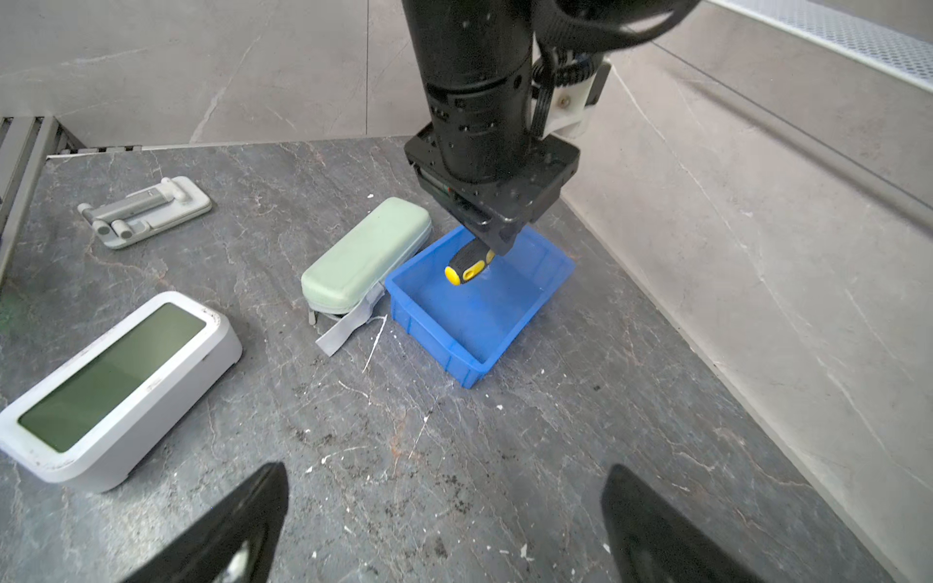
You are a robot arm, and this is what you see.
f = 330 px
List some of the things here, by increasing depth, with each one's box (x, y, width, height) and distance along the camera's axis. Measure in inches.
- white digital clock: [0, 292, 242, 200]; 8.8 in
- light green case: [301, 198, 130, 158]; 13.3 in
- blue plastic bin: [386, 226, 189, 163]; 14.8 in

